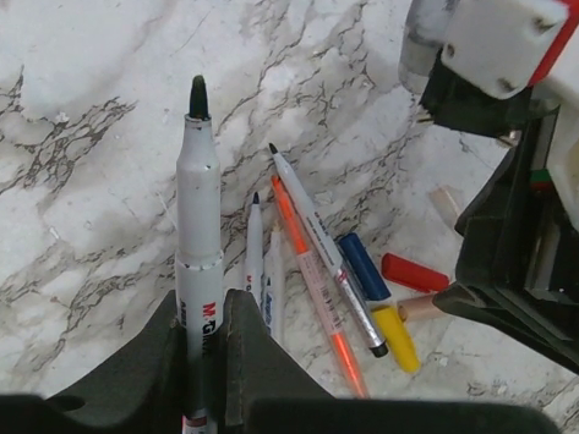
Q: Identify the one closer to the camera: the spot at pixel (462,117) or the spot at pixel (312,218).
A) the spot at pixel (462,117) B) the spot at pixel (312,218)
A: A
Q: what is distance of the spot at pixel (180,115) to the camera
A) 0.101 m B) 0.169 m C) 0.061 m D) 0.283 m
A: D
Q: Which one is more distant from the lens: the spot at pixel (531,22) or the spot at pixel (306,29)?
A) the spot at pixel (306,29) B) the spot at pixel (531,22)
A: A
Q: dist the spot at pixel (196,250) to the spot at pixel (312,218)?
A) 0.197 m B) 0.109 m C) 0.060 m
A: A
